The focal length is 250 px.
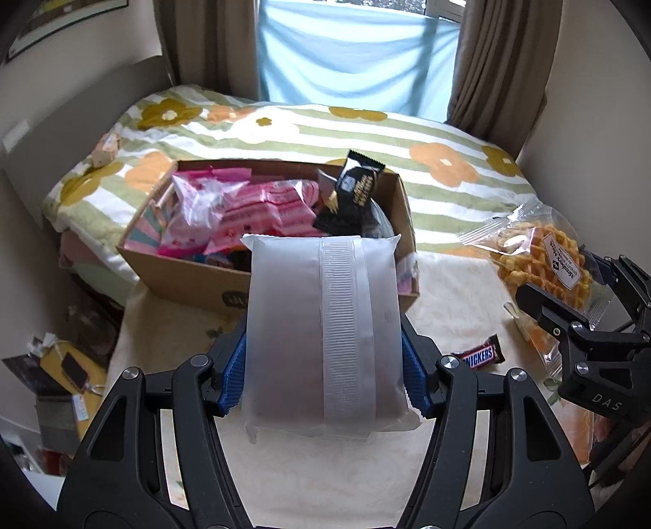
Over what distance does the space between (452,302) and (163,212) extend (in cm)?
41.8

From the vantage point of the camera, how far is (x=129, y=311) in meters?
0.231

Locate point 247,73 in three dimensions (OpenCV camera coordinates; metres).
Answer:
(-0.443, -0.995, 1.120)

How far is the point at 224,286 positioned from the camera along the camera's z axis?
22.6cm

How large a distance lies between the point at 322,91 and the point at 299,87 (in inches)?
5.48

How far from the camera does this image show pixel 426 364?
0.242 feet

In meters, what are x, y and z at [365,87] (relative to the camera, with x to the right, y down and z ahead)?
(0.232, -0.937, 1.232)

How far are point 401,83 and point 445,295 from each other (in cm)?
136.4

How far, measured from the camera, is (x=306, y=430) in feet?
0.242

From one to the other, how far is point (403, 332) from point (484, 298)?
303mm

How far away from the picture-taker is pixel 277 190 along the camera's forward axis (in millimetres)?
234

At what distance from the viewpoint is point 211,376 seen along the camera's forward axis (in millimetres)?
69

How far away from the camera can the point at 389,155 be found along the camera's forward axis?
858mm

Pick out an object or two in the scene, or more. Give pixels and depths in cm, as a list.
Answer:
- black wrapper [354, 191]: 22.3 cm
- cream cover [448, 293]: 31.9 cm
- white pouch [322, 342]: 8.6 cm
- bed [448, 134]: 100.6 cm
- box [195, 281]: 22.8 cm

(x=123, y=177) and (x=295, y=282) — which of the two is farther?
(x=123, y=177)

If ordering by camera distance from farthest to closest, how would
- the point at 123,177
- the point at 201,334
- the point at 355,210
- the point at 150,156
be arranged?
1. the point at 150,156
2. the point at 123,177
3. the point at 201,334
4. the point at 355,210

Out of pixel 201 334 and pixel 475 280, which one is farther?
pixel 475 280

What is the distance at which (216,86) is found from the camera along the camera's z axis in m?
1.210
